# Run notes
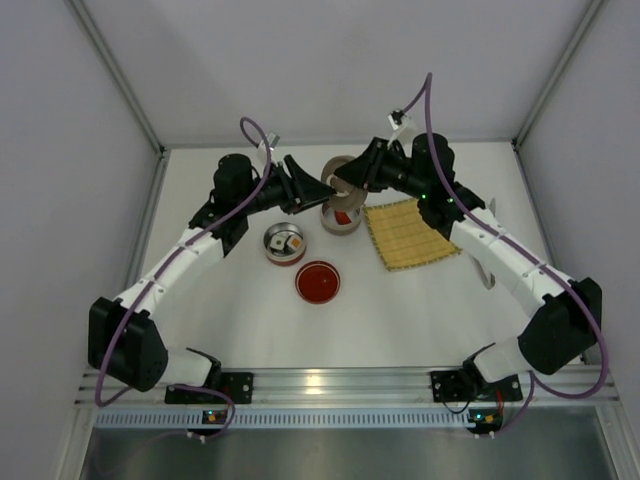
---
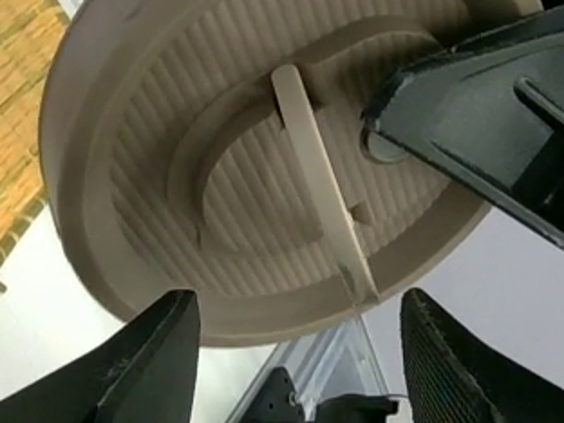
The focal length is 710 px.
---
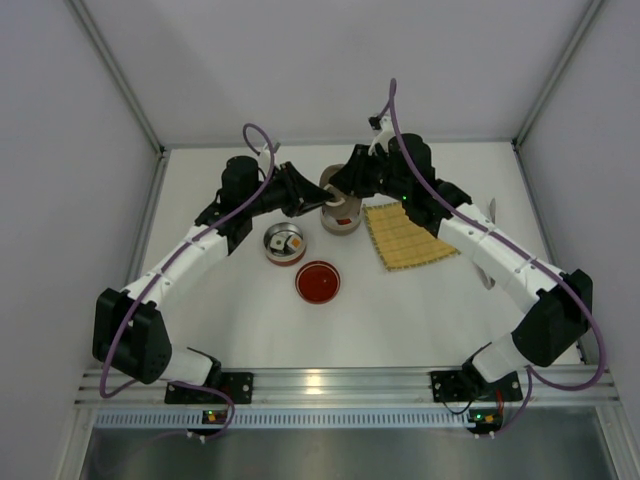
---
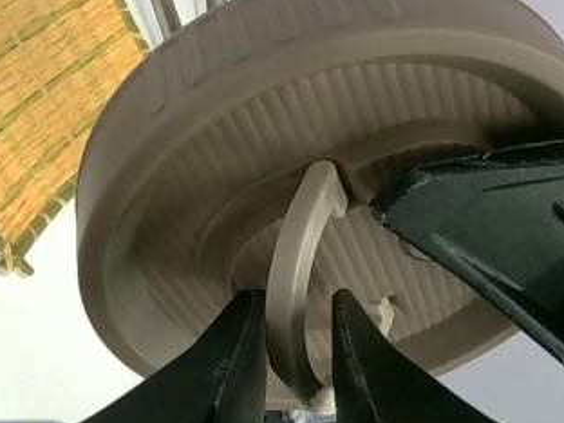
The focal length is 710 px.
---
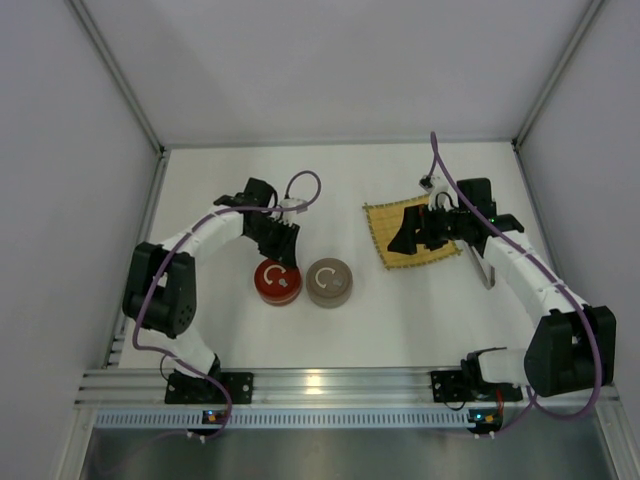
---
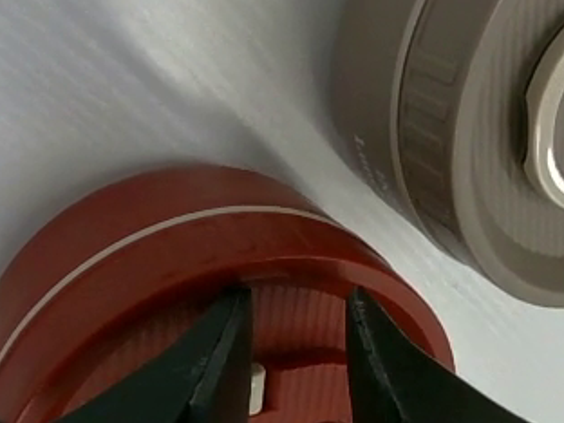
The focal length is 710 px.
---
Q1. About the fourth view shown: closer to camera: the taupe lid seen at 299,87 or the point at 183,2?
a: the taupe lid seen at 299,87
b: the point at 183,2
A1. a

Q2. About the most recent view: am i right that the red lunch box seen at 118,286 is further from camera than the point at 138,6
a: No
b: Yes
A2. a

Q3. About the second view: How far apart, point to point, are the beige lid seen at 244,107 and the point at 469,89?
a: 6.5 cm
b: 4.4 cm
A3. b

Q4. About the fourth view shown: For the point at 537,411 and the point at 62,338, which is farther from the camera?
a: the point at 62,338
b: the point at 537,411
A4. b

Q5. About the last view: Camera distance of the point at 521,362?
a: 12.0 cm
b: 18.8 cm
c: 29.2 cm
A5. c

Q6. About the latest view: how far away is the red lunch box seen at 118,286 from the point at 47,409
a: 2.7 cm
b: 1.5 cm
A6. a

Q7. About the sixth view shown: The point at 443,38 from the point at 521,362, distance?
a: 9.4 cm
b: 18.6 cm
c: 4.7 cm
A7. b

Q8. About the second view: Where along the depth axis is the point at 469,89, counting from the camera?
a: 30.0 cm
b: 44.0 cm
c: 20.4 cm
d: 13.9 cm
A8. d

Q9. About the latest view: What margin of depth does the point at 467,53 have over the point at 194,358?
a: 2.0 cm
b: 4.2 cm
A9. b

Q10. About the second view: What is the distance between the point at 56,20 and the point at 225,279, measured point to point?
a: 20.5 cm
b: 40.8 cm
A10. b

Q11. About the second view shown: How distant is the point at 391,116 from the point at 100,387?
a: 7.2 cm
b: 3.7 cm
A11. a

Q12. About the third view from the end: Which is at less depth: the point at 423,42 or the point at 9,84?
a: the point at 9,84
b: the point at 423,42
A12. b

